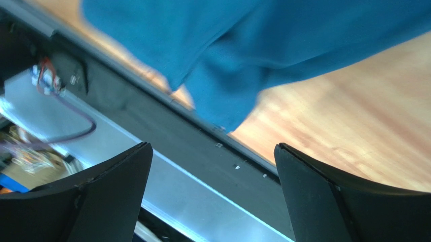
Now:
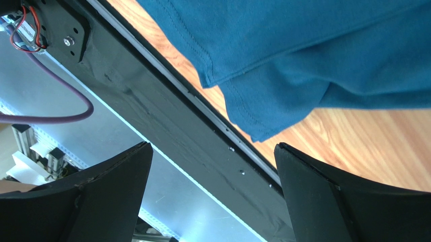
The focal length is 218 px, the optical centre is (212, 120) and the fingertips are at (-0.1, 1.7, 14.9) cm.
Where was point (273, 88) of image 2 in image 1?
[217, 78]
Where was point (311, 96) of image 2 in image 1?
[250, 78]
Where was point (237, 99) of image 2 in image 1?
[197, 94]
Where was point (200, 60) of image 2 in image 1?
[163, 67]
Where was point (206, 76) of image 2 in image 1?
[171, 80]
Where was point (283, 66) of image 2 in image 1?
[213, 58]
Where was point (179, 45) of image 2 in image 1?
[143, 59]
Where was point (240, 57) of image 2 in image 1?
[183, 59]
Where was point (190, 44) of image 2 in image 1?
[150, 56]
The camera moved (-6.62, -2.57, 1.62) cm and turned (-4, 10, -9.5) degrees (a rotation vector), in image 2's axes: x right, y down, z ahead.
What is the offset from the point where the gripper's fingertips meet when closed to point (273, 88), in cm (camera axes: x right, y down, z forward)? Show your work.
Match in image 1: (217, 78)
Lens distortion: small
Without the rotation = (217, 78) rotated by (4, -10, 9.5) degrees = (187, 60)
Shift in x = 187 - 273 = -86 px
Pixels from centre = 187 - 212 = -25 px
Depth = (focal length × move right - pixels from centre × move ahead) / shift = (218 × (-6.62) - (-25) × 1.62) / (-86) = (-1443.16 - (-40.5)) / (-86) = -1402.66 / (-86) = 16.3 cm
Right of the camera = (x - centre x) × depth / focal length = (273 - 212) × 16.3 / 218 = 4.6 cm
Down from the camera = (y - centre y) × depth / focal length = (88 - 120) × 16.3 / 218 = -2.4 cm
From the fingertips = (right, down, depth) - fingertips = (4.6, -2.4, 16.3) - (-0.1, 1.7, 14.9) = (4.7, -4.1, 1.4) cm
Between the fingers? no
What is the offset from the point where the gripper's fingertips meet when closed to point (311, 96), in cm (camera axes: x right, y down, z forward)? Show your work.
Match in image 1: (250, 78)
Lens distortion: small
Without the rotation = (250, 78) rotated by (4, -10, 9.5) degrees = (220, 67)
Shift in x = 220 - 311 = -91 px
Pixels from centre = 220 - 212 = 8 px
Depth = (focal length × move right - pixels from centre × move ahead) / shift = (218 × (-6.62) - 8 × 1.62) / (-91) = (-1443.16 - 12.96) / (-91) = -1456.12 / (-91) = 16.0 cm
Right of the camera = (x - centre x) × depth / focal length = (311 - 212) × 16.0 / 218 = 7.3 cm
Down from the camera = (y - centre y) × depth / focal length = (96 - 120) × 16.0 / 218 = -1.8 cm
From the fingertips = (right, down, depth) - fingertips = (7.3, -1.8, 16.0) - (-0.1, 1.7, 14.9) = (7.4, -3.5, 1.1) cm
Between the fingers? no
